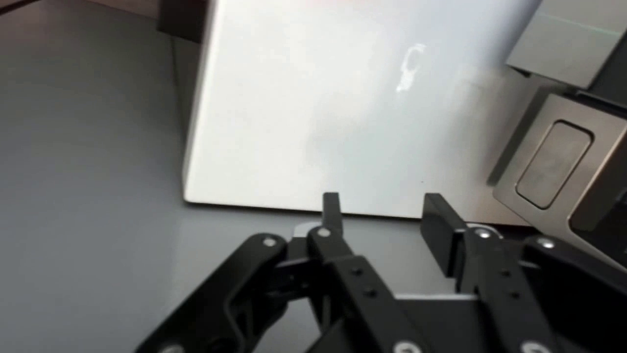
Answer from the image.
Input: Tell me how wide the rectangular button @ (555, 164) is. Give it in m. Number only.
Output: 0.029
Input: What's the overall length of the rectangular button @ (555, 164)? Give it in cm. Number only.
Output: 6.4
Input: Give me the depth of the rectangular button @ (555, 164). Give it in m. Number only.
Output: 0.275
